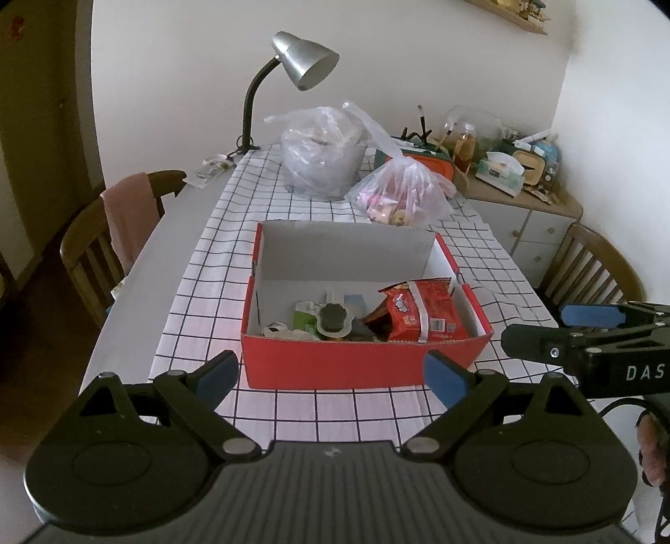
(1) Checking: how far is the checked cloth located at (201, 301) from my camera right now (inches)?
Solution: Approximately 17.7 inches.
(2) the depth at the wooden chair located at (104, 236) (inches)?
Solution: Approximately 25.6 inches.
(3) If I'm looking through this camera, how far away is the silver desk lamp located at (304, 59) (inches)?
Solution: Approximately 23.8 inches.
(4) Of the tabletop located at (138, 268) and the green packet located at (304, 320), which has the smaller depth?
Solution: The green packet.
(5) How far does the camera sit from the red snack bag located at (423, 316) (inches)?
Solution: Approximately 13.3 inches.
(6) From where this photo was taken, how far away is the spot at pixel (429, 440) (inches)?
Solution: Approximately 2.4 inches.
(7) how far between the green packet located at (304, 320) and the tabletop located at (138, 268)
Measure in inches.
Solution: Approximately 12.8 inches.
